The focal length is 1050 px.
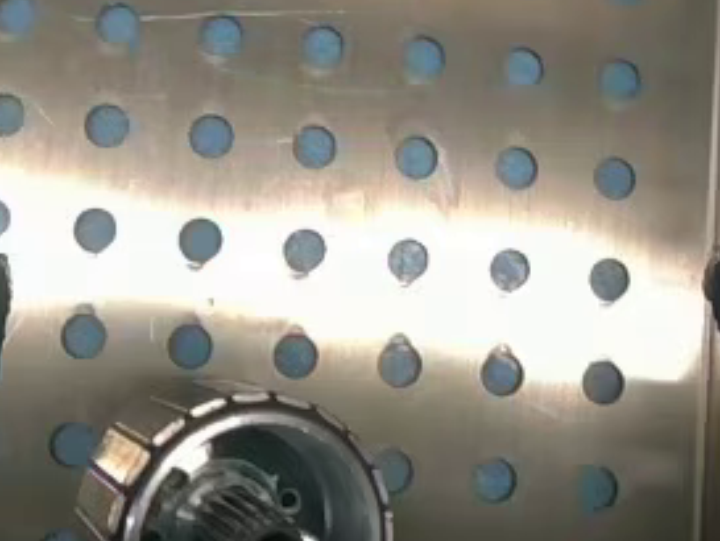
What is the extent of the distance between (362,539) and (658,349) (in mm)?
67

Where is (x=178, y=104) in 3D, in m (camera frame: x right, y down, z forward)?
(-0.031, -0.029, 0.176)

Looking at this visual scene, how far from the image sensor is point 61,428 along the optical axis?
0.172m

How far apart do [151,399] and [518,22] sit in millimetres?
91

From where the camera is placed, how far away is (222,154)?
17.7 centimetres

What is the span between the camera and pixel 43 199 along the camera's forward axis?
0.562 ft

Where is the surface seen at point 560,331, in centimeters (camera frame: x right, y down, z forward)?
(3.4, 1.0, 18.7)

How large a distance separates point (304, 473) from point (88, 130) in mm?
67

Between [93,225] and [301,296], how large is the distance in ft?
0.122

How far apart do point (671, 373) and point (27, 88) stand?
12.1cm

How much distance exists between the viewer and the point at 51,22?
172 millimetres

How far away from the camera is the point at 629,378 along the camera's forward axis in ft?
0.620

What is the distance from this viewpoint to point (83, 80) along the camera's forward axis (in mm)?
172

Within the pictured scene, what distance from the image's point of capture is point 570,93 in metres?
0.188

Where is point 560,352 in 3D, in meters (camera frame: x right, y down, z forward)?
(0.034, 0.014, 0.187)

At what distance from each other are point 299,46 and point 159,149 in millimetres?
30

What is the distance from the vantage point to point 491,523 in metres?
0.184

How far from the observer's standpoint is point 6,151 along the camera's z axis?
0.170m
